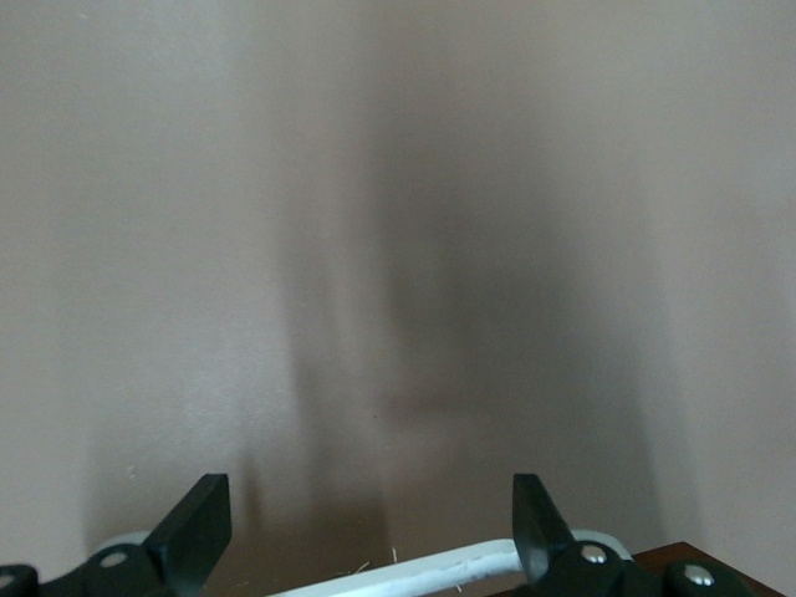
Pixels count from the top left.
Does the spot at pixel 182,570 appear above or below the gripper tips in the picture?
Below
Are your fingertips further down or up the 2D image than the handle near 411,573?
Up
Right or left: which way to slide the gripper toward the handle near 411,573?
Right
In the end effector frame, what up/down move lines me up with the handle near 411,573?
3 centimetres down
